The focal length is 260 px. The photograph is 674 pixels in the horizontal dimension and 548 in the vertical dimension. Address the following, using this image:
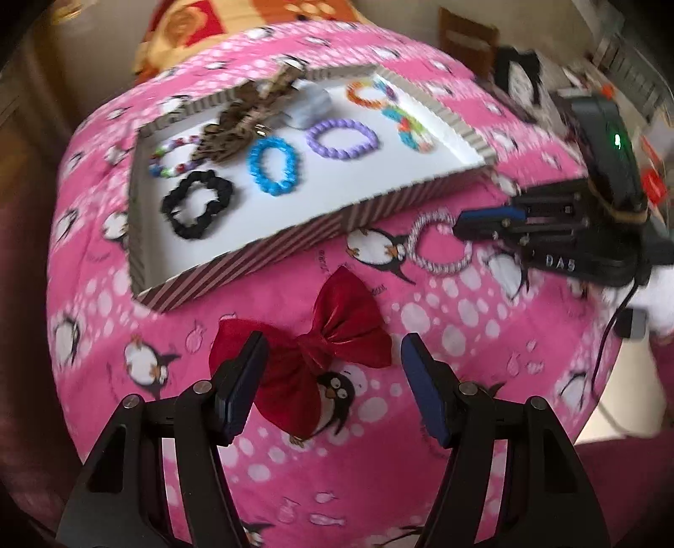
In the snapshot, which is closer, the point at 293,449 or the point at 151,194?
the point at 293,449

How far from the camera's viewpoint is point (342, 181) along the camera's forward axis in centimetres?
21.3

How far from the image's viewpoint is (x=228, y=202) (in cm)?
18.9

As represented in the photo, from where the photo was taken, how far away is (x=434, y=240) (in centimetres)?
19.6

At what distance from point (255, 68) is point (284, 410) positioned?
440 millimetres

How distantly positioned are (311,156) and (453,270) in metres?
0.160

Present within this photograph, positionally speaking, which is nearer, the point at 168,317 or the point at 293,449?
the point at 293,449

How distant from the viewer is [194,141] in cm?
22.5

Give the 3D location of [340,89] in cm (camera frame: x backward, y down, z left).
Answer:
(-28.3, -25.1, -1.0)

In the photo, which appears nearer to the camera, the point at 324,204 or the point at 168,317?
the point at 168,317

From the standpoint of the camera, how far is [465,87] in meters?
0.345

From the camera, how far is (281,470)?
124 millimetres

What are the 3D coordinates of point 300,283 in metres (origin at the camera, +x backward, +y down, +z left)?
(-0.175, 0.005, 0.022)

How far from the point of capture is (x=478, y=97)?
33.8cm

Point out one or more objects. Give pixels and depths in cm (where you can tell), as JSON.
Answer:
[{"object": "small mixed-bead bracelet", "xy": [173, 158]}, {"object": "red bow", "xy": [320, 350], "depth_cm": 13.9}]

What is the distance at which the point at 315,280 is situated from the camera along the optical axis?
0.176 m

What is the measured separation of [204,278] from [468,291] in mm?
186
